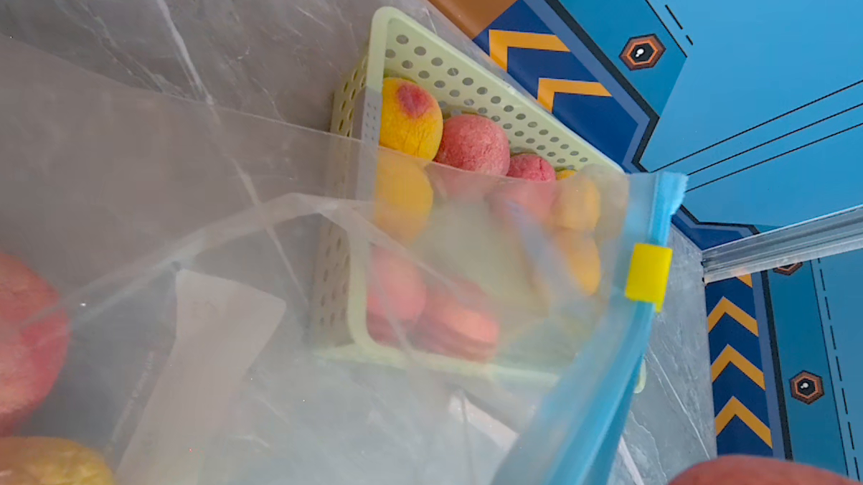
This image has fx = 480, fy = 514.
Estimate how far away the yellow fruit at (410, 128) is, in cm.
32.5
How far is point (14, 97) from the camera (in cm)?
23.3
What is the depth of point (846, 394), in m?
0.687
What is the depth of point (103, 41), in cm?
26.5
